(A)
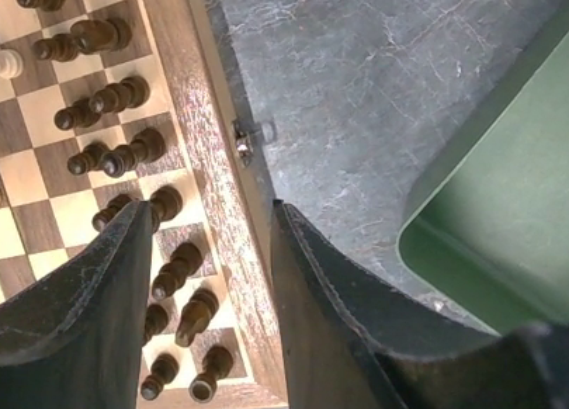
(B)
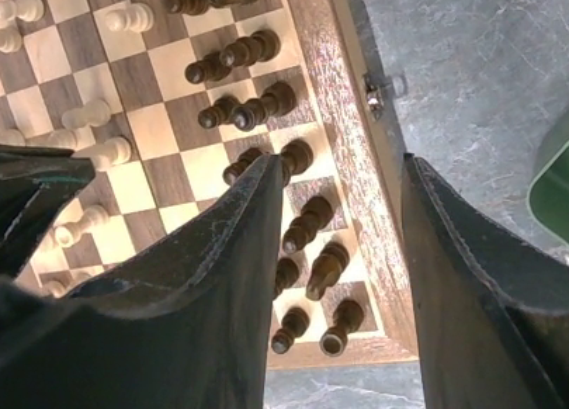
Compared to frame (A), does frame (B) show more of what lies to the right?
No.
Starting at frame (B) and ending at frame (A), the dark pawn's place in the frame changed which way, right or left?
Left.
